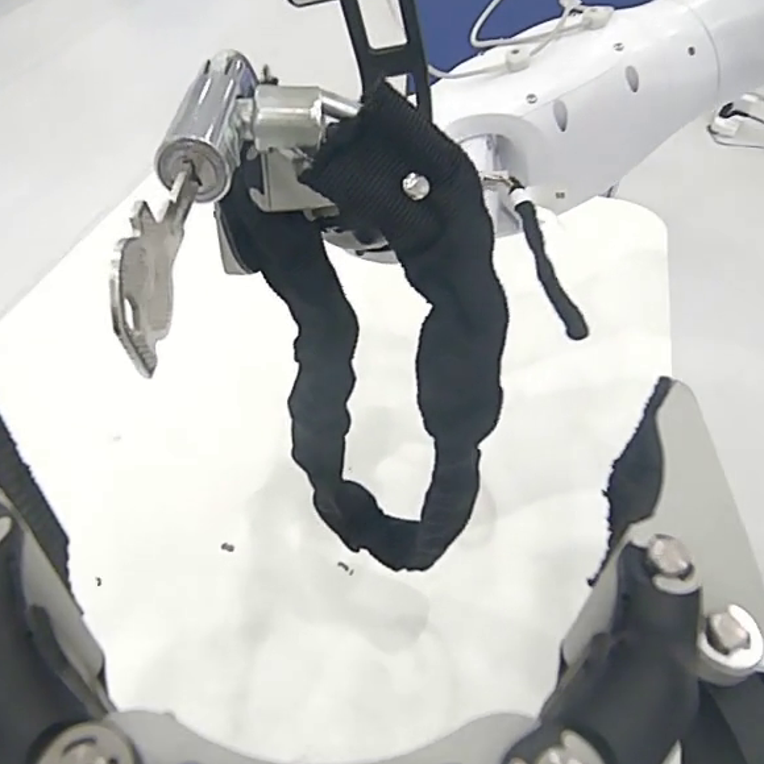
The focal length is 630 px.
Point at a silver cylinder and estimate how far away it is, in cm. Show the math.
Location: (204, 133)
Edges: (178, 112), (241, 135)
Size in the image = sqrt((241 - 178)**2 + (135 - 112)**2) = 67 px
Physical size ~ 1.6 cm
Distance from the camera = focal length * physical size / size in the image = 630 * 1.6 / 67 = 15.0 cm
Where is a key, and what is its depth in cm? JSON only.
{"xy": [140, 283], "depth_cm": 12.3}
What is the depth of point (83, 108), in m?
2.240
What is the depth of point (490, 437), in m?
0.486
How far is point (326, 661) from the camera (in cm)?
37.4
